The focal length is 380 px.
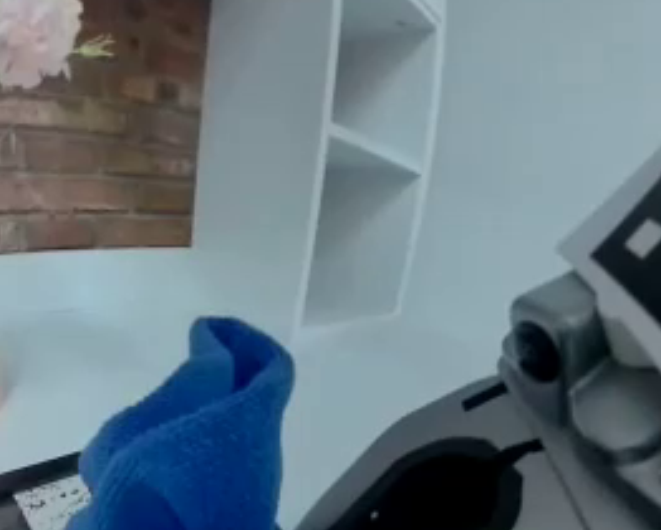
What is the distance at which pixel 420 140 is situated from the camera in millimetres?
647

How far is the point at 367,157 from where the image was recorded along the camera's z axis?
561 mm

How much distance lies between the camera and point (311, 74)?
0.436 metres

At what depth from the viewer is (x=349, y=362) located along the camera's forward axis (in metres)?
0.429

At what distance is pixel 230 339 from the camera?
4.55 inches

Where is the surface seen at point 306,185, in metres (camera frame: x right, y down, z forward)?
(-0.025, -0.090, 0.444)

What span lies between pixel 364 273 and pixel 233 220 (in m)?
0.281

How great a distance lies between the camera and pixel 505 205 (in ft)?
2.383

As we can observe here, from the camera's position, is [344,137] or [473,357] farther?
[473,357]

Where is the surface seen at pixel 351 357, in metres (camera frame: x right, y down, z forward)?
(0.028, 0.106, 0.446)

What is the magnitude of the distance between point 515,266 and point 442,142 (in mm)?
269

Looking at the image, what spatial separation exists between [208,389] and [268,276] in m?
0.390

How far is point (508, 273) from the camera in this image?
69.8 cm

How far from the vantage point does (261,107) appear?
48.2cm

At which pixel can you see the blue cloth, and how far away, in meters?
(208,475), 0.071 meters

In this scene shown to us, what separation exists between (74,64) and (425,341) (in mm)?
649

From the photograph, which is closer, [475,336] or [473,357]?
[473,357]

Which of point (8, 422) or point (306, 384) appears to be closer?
point (8, 422)
